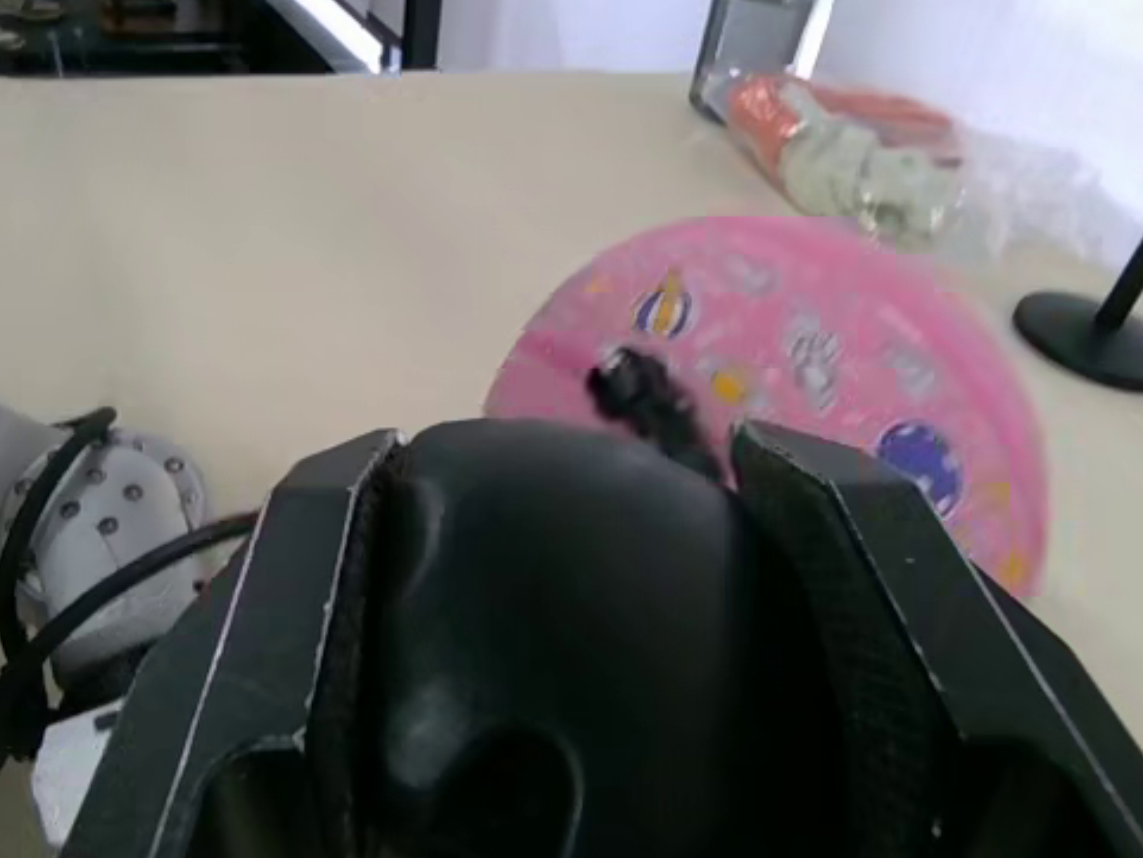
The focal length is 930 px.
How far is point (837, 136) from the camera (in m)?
0.690
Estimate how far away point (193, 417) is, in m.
0.436
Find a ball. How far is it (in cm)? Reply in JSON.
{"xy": [802, 367], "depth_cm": 24.9}
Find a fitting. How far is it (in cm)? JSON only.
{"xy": [638, 390], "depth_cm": 22.9}
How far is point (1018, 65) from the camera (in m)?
0.802
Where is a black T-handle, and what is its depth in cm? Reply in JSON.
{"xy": [569, 657], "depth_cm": 6.8}
